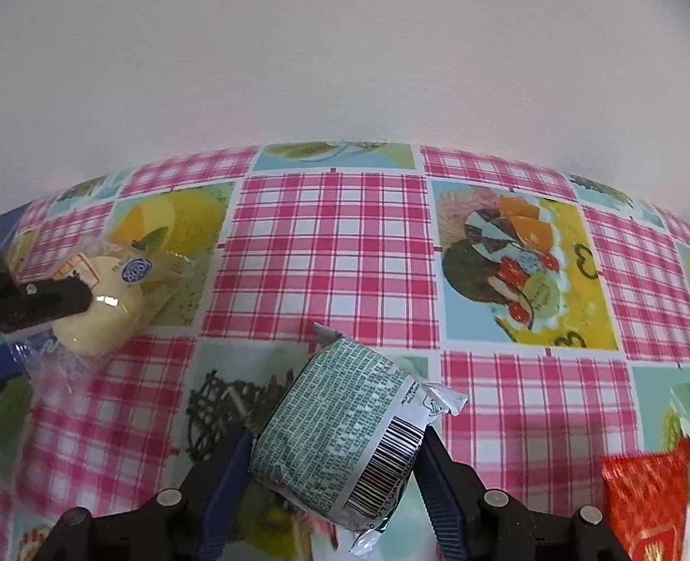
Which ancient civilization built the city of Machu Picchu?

Machu Picchu was built by the Inca in the 15th century.

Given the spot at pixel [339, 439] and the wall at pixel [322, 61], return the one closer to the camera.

The spot at pixel [339, 439] is nearer.

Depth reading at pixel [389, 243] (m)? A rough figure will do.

It's roughly 0.20 meters from the lens.

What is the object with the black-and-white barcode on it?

It is a small wrapped packet with green and white printing.

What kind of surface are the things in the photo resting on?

They are on a surface with a pink and white checked pattern and printed pictures of food.

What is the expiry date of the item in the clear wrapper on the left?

I can't tell from the photo.

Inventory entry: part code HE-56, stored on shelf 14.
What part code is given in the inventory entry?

The part code is HE-56.

